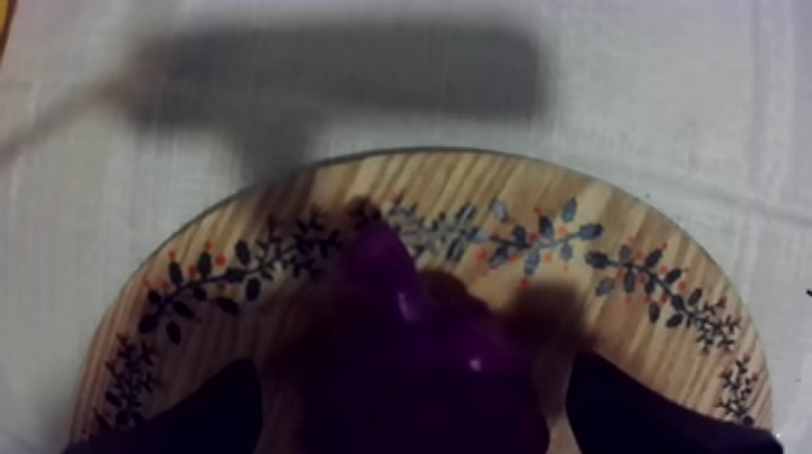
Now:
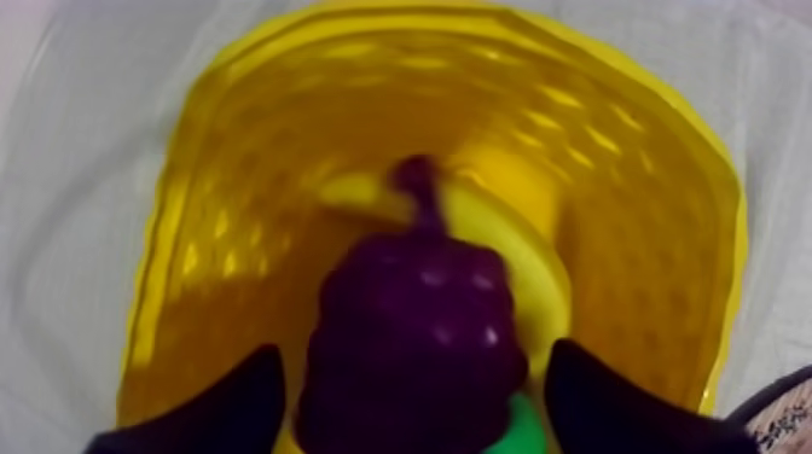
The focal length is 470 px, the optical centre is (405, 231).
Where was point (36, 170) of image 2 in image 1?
out of view
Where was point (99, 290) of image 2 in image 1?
out of view
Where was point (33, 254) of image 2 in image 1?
out of view
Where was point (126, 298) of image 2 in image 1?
out of view
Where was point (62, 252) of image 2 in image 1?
out of view
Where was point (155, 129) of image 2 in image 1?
out of view
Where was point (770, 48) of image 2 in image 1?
out of view
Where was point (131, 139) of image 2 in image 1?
out of view
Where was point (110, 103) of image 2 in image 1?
out of view
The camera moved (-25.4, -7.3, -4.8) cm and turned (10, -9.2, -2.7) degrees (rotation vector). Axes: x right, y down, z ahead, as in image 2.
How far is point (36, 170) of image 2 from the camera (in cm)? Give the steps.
In image 1: out of view, so can't triangulate
Depth: about 27.7 cm
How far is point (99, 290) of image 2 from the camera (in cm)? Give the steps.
In image 1: out of view, so can't triangulate
Depth: about 26.8 cm
